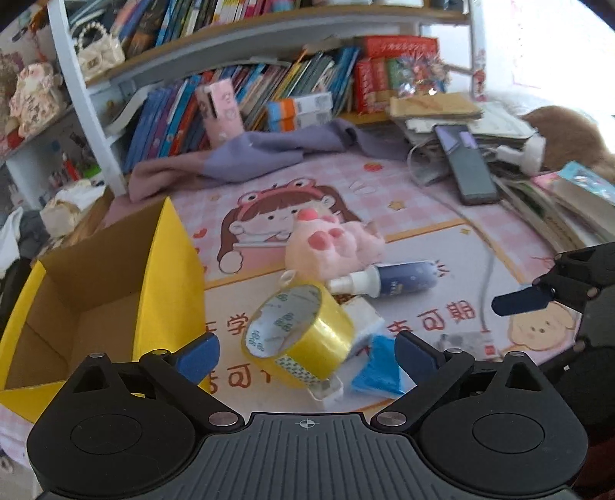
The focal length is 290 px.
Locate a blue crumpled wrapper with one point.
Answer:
[379,367]

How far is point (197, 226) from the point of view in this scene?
1.499 feet

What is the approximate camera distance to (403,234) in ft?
1.20

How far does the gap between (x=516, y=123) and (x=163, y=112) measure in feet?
2.65

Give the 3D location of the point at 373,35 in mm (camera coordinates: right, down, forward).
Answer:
(165, -587, 545)

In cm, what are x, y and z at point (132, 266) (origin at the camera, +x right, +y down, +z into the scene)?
(-23.4, 0.1, 32.9)

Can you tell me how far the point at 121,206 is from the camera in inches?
19.85

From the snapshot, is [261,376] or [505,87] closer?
[261,376]

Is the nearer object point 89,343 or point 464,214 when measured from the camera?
point 89,343

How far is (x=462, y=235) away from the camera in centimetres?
34.7

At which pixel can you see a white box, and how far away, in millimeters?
(365, 315), 255 millimeters

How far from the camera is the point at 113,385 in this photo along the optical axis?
6.3cm

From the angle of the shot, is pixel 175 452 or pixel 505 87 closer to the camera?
pixel 175 452

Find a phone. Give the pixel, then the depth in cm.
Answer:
[467, 165], 40.1 cm

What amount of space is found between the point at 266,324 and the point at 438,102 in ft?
1.78

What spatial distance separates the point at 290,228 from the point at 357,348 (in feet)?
0.71

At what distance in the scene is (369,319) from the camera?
0.826 feet

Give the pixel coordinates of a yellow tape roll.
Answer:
[304,331]

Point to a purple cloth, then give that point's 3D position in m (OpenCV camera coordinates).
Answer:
(269, 154), at (-0.078, -0.220, 0.535)

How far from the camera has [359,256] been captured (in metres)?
0.28

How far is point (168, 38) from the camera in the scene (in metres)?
0.44

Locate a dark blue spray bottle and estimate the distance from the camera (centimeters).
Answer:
(400, 279), 26.9 centimeters

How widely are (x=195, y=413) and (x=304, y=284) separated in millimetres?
176
